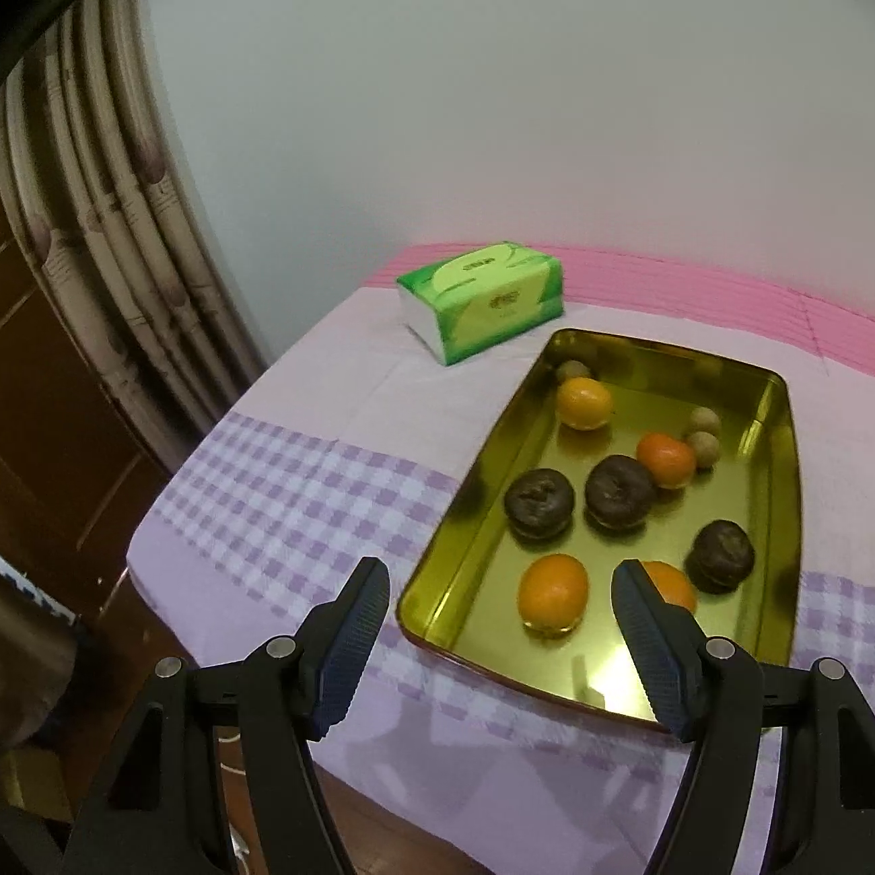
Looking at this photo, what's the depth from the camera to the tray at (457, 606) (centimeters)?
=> 21.7
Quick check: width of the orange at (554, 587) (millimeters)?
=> 34
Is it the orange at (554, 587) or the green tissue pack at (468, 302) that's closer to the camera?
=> orange
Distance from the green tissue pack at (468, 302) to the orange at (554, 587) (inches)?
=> 9.5
